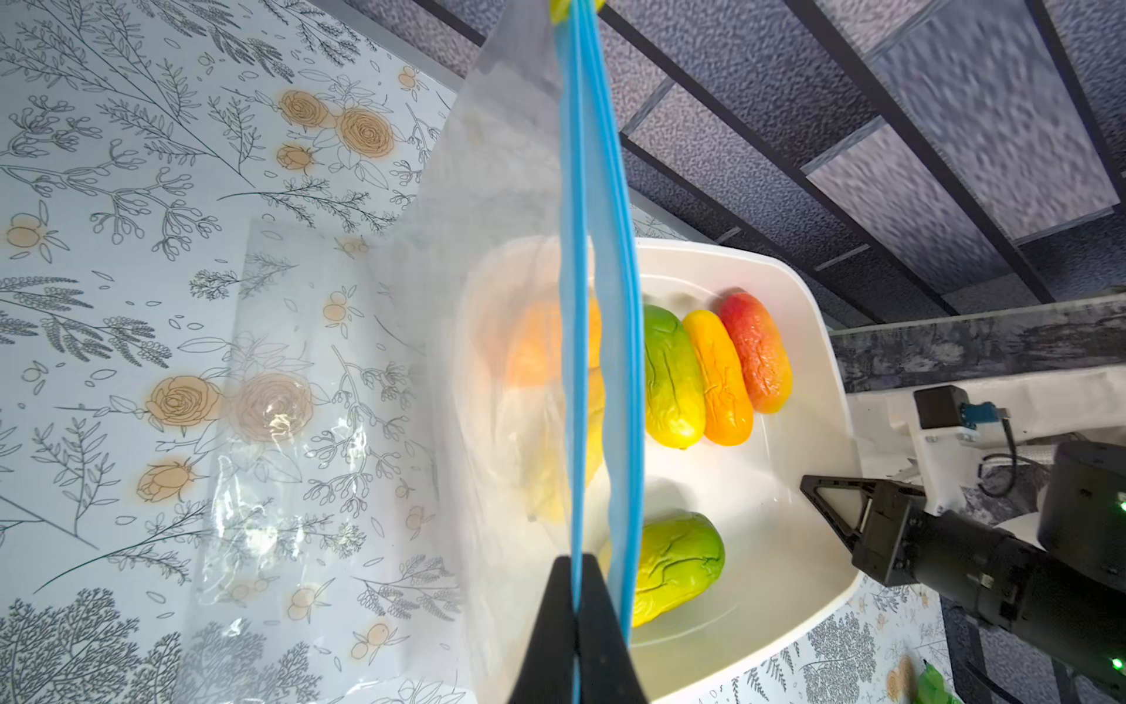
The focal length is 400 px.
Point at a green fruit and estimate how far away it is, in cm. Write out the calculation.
Pixel: (674, 379)
Endpoints: (674, 314), (676, 447)
Apparent size = √((676 − 674)² + (447 − 314)²) = 133 px
True size ≈ 10.2 cm
Depth = focal length × true size ÷ apparent size = 400 × 10.2 ÷ 133 = 30.7 cm
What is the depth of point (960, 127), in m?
0.370
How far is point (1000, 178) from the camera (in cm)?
41.3
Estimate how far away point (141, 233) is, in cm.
22.3
